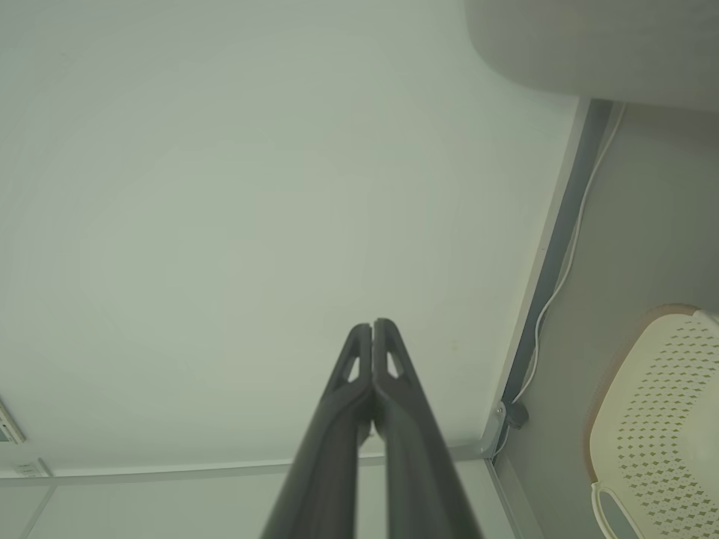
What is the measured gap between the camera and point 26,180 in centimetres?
58.1

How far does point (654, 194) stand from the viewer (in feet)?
1.75

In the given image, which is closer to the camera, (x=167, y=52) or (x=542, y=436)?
(x=167, y=52)

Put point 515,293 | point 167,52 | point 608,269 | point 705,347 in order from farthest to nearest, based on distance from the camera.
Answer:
point 515,293 → point 608,269 → point 167,52 → point 705,347

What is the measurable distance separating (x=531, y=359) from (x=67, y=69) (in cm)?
105.4

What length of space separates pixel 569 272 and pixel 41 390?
115.3cm

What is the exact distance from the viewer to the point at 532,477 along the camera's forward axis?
0.90 meters

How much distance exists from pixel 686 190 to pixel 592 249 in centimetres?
20.9

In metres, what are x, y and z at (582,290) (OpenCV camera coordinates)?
(0.434, 0.041, 0.710)

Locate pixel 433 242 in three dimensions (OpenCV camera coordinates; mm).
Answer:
(143, -53, 728)

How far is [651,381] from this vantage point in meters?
0.44

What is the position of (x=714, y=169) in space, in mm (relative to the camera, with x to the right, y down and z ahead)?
(447, -126, 440)

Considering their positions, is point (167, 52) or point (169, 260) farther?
point (169, 260)

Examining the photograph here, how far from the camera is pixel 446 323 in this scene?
2.731ft

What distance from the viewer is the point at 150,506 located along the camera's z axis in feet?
2.89

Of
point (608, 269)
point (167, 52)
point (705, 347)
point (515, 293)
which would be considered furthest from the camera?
point (515, 293)

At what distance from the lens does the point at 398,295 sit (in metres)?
0.78

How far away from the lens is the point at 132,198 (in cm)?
61.7

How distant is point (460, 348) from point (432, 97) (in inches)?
22.04

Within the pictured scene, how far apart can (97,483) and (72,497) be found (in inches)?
2.26

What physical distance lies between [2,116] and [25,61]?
0.09 m

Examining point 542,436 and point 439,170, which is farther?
point 542,436

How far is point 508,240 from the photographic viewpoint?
74.7 centimetres
